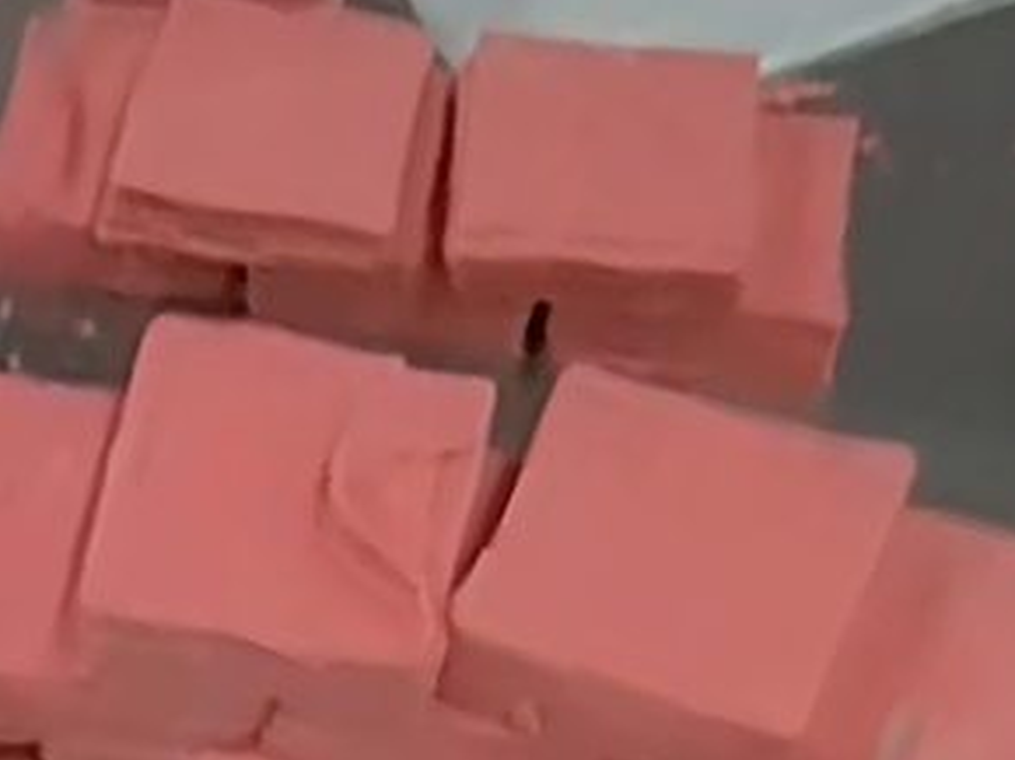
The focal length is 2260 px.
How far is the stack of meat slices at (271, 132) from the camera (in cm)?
71.4
